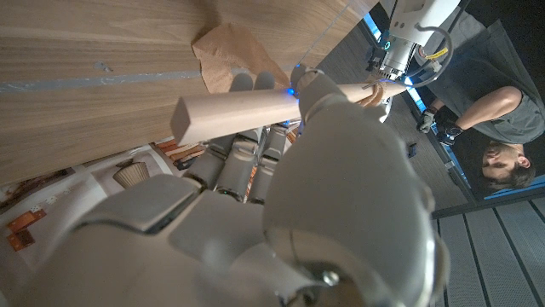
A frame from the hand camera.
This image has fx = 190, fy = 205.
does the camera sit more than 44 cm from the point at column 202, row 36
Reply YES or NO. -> NO
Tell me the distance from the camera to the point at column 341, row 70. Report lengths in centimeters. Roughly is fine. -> 191 cm
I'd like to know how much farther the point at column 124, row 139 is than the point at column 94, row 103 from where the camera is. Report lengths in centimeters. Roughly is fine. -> 14 cm
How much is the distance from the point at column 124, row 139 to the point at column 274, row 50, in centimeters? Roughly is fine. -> 45 cm
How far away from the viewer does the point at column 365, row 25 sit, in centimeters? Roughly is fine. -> 169 cm
